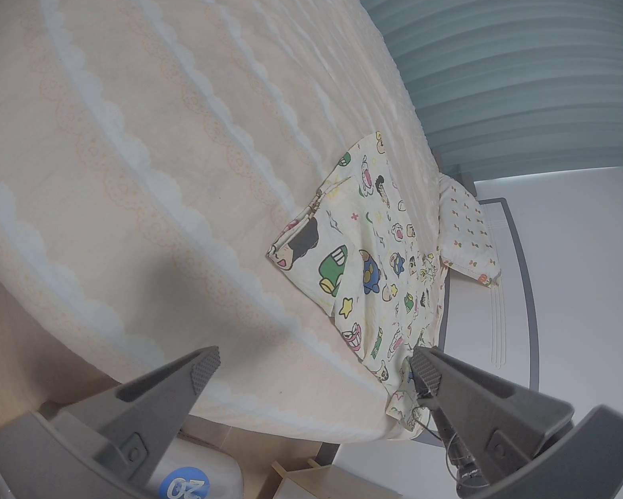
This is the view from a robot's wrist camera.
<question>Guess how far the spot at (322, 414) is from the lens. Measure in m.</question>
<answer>About 0.197 m</answer>
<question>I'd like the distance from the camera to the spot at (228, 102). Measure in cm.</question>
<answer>About 14.0 cm</answer>
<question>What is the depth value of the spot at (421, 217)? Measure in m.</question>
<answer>About 0.613 m</answer>
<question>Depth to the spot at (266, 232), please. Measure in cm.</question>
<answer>About 16.2 cm</answer>
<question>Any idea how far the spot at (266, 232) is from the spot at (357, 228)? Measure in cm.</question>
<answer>About 11.0 cm</answer>
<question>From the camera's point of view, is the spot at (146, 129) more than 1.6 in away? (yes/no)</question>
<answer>Yes</answer>
